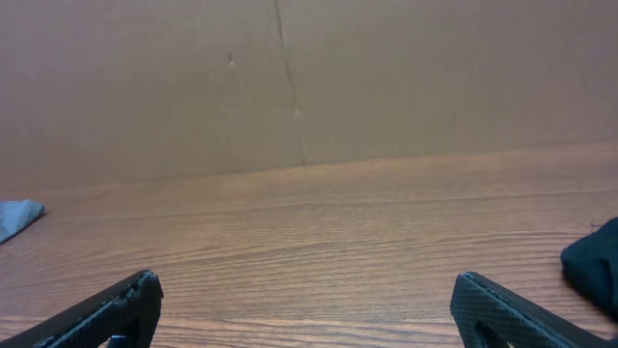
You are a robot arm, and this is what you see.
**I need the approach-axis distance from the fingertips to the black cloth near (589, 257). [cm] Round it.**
15

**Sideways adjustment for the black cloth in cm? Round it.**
right by 25

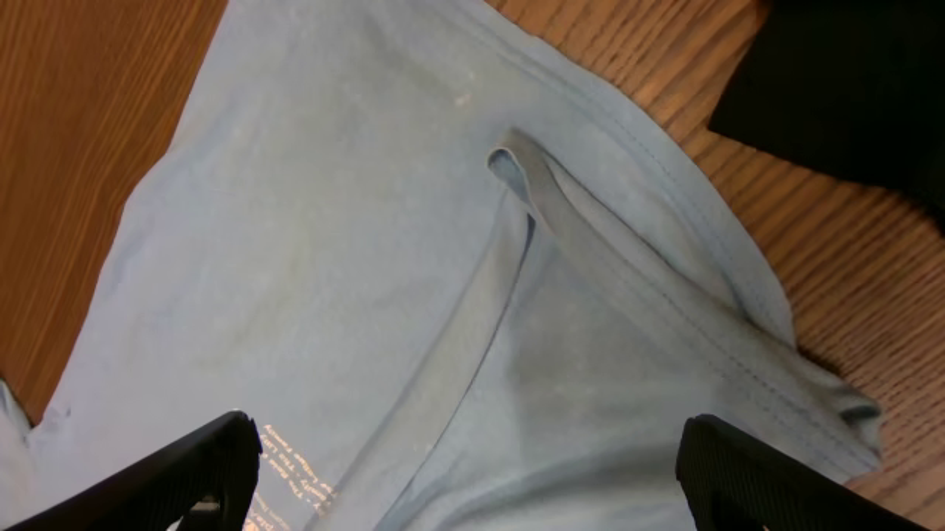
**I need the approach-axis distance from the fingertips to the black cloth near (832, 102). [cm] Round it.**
9

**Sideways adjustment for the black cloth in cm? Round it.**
right by 12

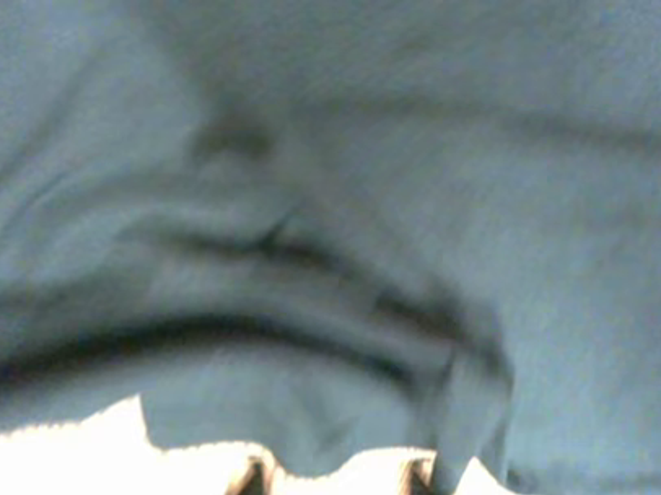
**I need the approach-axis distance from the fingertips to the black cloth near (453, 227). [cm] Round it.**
10

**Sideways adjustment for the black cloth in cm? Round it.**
right by 4

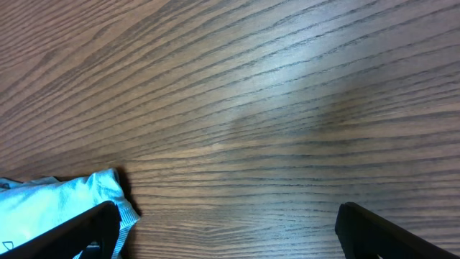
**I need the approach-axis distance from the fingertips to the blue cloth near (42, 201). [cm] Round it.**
9

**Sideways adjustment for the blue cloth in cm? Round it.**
left by 17

